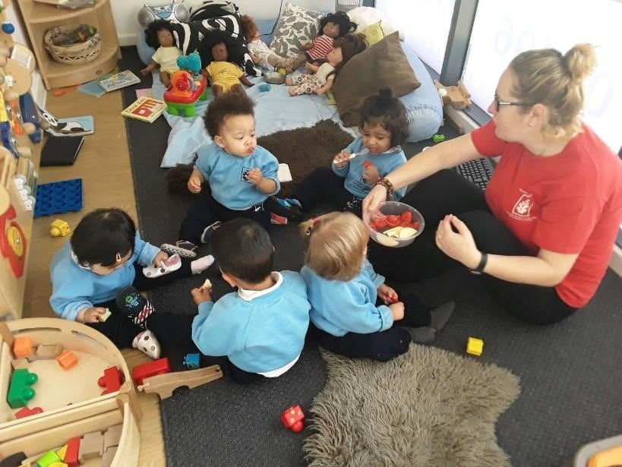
> Give your best guess for how wide the baby doll at pixel (326, 67) is.
A) 0.3 feet
B) 0.5 feet
B) 0.5 feet
> Can u tell how long the baby doll at pixel (326, 67) is
A) 2.2 feet
B) 1.5 feet
C) 1.0 feet
B) 1.5 feet
> So how far away from us is the doll in yellow shirt at pixel (162, 51) in this picture?
A) 11.7 feet
B) 23.0 feet
C) 8.4 feet
D) 16.4 feet
A) 11.7 feet
> how long the wicker basket at pixel (73, 49) is?
A) 0.9 feet
B) 0.6 feet
A) 0.9 feet
